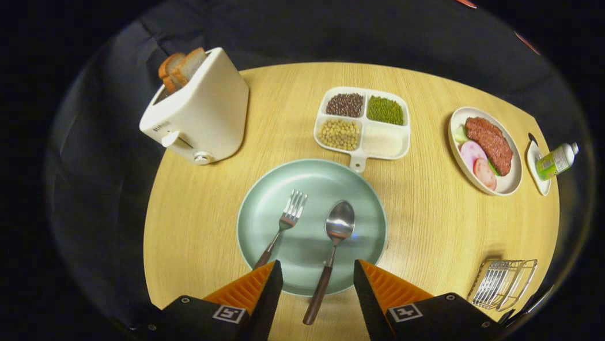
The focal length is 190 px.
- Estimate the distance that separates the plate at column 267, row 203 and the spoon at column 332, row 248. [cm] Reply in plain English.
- The spoon at column 332, row 248 lies at a distance from the plate at column 267, row 203 of about 12.4 centimetres.
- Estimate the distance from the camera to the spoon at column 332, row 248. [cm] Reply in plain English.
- The spoon at column 332, row 248 appears at a camera distance of 24.1 centimetres.
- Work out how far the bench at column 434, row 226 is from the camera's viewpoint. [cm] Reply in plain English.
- The estimated depth of the bench at column 434, row 226 from the camera is 22.6 centimetres.
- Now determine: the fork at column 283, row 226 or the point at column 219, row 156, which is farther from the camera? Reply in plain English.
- From the camera's viewpoint, the farther of the fork at column 283, row 226 and the point at column 219, row 156 is the point at column 219, row 156.
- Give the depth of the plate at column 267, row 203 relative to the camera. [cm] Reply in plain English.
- The plate at column 267, row 203 is at a depth of 28.4 centimetres.
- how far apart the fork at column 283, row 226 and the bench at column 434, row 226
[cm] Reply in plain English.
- The distance of the fork at column 283, row 226 from the bench at column 434, row 226 is about 23.4 centimetres.
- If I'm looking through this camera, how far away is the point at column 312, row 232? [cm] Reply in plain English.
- The point at column 312, row 232 appears at a camera distance of 25.7 centimetres.
